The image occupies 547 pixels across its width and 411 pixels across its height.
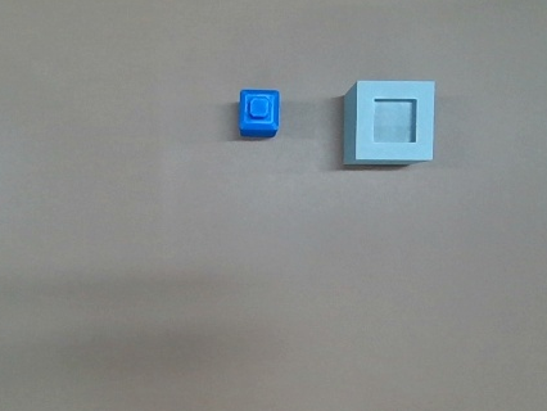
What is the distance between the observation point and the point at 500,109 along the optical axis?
0.67 meters

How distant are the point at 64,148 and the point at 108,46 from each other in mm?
141

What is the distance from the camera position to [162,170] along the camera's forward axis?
64.6 cm

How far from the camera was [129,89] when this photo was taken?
0.65 m

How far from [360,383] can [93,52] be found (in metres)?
0.56

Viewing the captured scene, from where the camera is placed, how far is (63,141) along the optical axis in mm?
639

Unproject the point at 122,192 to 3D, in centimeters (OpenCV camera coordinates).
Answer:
(-19.6, -1.7, 64.3)

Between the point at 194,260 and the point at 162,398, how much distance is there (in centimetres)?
19.2

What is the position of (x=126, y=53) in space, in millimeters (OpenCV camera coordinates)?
(-189, -194, 645)

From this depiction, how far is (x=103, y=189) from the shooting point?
0.64 metres

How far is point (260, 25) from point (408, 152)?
0.832 ft

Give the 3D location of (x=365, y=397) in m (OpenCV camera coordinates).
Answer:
(0.125, 0.261, 0.655)

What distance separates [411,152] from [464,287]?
21.3cm

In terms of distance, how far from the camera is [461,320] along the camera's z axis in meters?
0.66

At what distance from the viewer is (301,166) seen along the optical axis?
65.5 cm

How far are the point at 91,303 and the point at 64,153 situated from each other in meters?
0.20

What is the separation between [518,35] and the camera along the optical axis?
0.67m

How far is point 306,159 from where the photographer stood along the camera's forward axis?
65.6 cm
